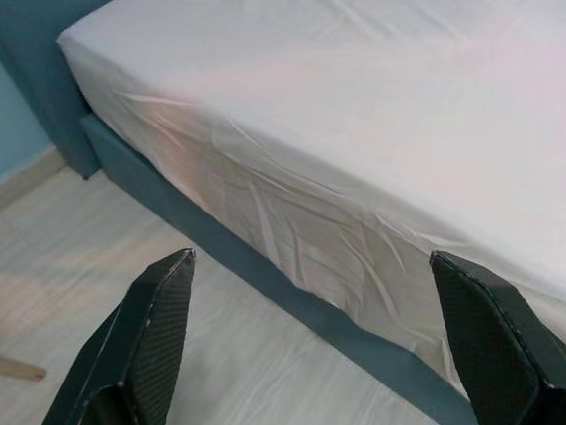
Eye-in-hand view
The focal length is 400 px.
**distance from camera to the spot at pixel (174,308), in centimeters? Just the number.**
9

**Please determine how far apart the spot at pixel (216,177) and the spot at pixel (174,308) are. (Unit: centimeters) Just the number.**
46

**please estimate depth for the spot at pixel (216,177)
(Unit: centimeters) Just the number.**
54

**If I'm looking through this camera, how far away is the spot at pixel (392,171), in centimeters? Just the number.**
45

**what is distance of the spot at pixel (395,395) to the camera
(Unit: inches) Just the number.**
28

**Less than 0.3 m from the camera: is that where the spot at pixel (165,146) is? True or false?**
False.

